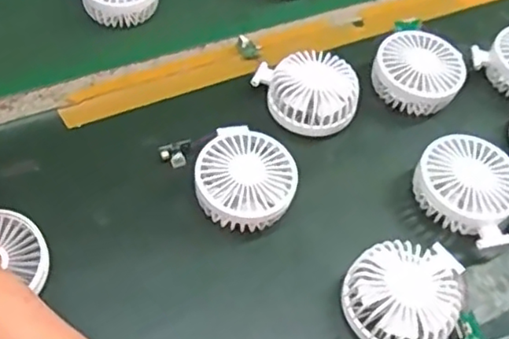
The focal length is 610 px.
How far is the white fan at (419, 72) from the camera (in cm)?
63.6
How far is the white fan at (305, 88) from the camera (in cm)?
61.0
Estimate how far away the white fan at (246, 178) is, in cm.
54.9
